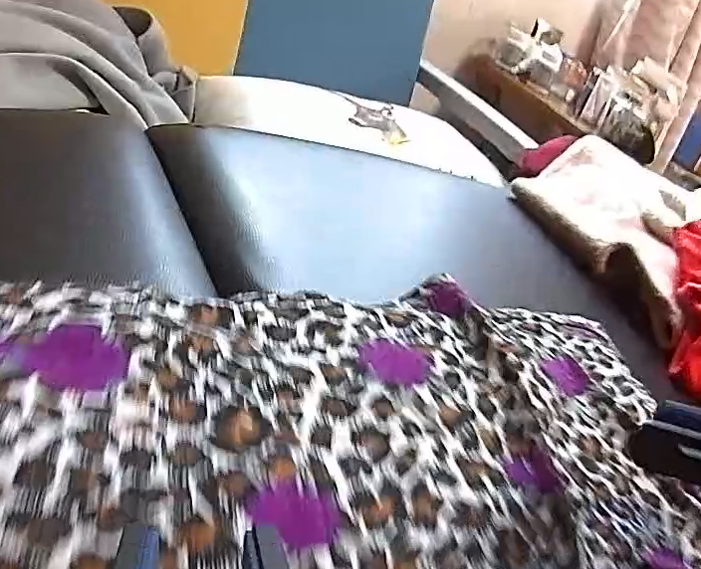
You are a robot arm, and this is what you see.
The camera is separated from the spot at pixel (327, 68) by 105.9 centimeters.
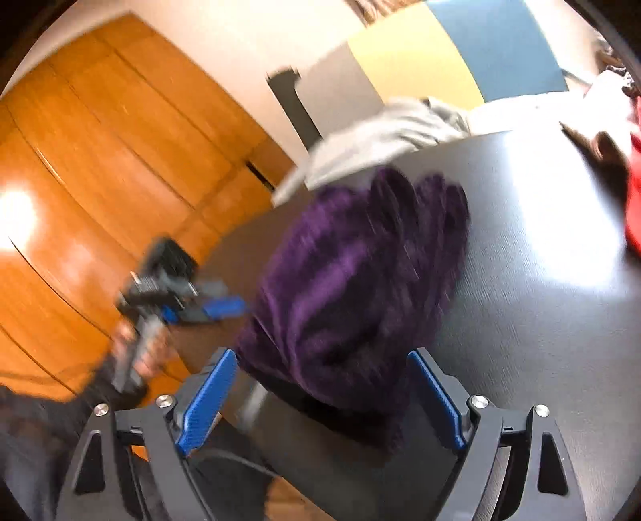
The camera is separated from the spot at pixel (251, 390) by 29.4 centimeters.
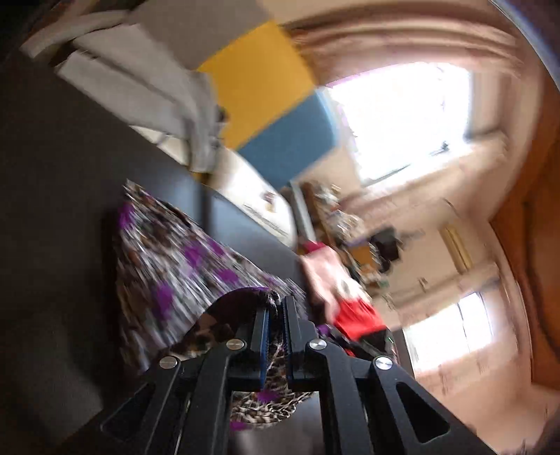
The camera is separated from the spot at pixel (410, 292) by 282.7 centimeters.
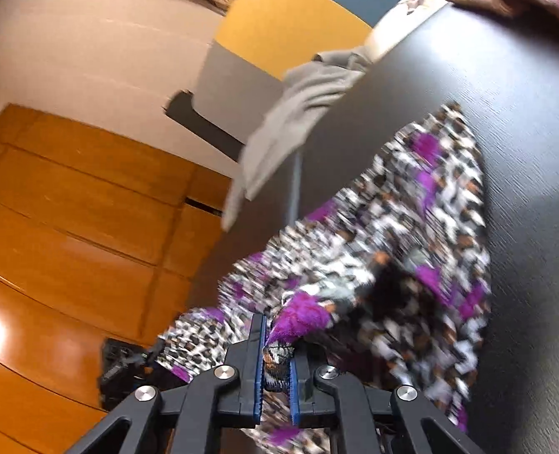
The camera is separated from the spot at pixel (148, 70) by 104.2 centimeters.
